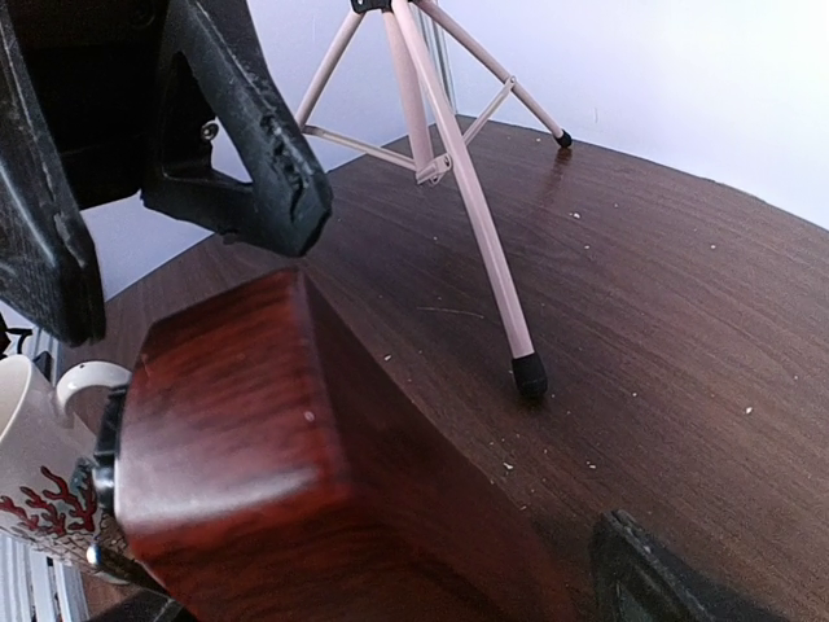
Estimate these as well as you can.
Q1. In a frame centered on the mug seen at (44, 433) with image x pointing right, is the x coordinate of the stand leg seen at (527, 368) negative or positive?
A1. positive

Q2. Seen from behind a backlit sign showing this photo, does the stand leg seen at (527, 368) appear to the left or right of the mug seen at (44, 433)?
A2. left

